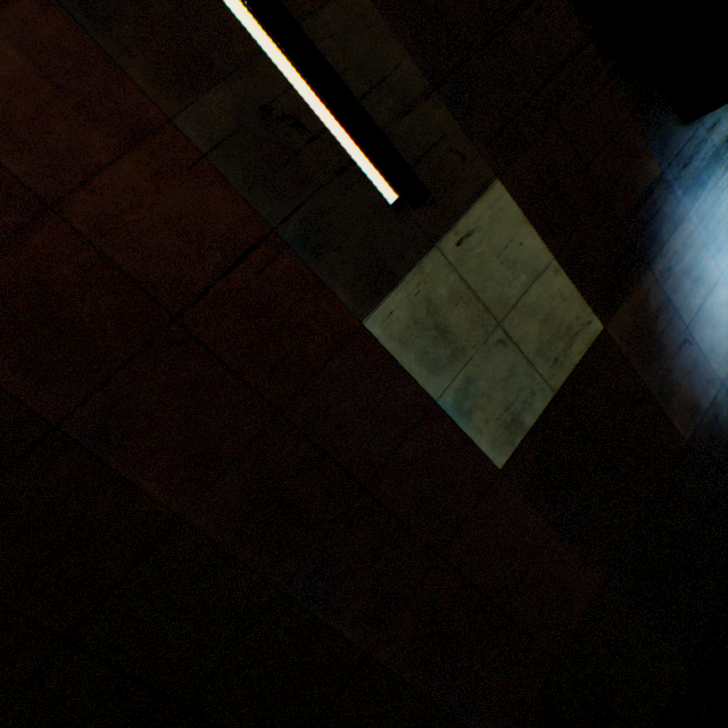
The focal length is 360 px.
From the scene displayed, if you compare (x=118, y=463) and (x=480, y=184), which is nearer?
(x=118, y=463)

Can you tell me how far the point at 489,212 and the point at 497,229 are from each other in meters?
0.27

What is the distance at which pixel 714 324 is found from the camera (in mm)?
7051

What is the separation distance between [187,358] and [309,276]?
5.48 feet

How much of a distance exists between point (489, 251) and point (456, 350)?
1.54 metres

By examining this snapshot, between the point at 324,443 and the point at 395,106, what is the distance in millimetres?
4417

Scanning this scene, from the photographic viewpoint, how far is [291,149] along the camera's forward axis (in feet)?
14.1

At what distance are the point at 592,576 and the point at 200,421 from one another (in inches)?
260

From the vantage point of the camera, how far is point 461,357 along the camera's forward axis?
5.12 m

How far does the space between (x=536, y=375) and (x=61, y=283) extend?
6.04 meters

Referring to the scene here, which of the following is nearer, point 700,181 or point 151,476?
point 151,476

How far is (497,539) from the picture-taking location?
539cm

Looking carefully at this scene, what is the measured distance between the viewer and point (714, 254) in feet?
23.0

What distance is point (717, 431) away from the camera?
713cm

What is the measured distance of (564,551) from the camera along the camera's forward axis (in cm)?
584

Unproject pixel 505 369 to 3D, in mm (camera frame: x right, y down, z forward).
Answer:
(2096, 76, 5387)

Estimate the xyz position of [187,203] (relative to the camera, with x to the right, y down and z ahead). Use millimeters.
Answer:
(-1910, -1738, 3930)

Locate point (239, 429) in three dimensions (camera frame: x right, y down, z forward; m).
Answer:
(-1.42, 0.74, 4.14)

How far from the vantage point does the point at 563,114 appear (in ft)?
18.7

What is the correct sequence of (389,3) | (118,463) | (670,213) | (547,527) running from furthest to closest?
(670,213), (547,527), (389,3), (118,463)

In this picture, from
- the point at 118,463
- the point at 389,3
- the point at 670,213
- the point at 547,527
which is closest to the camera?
the point at 118,463

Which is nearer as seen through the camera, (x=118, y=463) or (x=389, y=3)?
(x=118, y=463)

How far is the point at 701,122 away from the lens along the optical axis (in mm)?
6816
